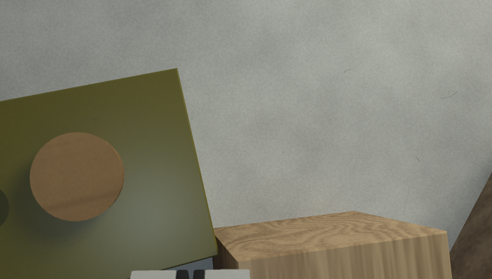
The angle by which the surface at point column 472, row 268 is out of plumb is 0°.
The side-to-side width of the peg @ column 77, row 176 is 24 mm.
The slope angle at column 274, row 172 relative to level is 0°.
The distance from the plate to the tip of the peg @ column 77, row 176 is 6 mm.
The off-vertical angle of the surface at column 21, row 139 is 90°.
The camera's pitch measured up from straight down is 11°.
